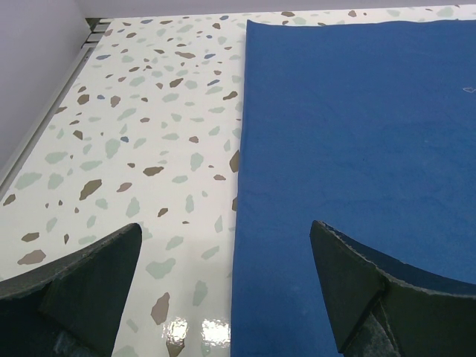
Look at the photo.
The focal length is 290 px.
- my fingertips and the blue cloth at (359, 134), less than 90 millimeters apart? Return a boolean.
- false
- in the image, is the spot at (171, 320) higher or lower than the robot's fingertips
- lower
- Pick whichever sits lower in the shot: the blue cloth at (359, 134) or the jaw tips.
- the jaw tips
